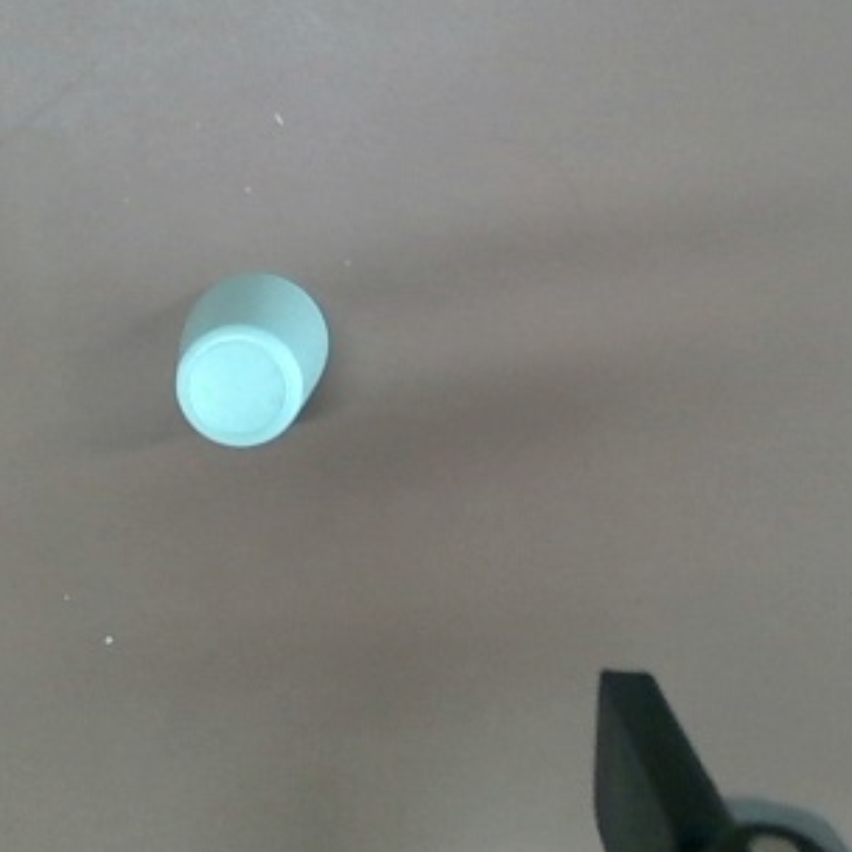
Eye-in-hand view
Width of the light blue cup please. Give it in cm. Use a full sentence. -> Edge to edge, the light blue cup spans 6.5 centimeters.
How far from the camera would you say the light blue cup is in cm? Use a full sentence. -> The light blue cup is at a depth of 48.1 centimeters.
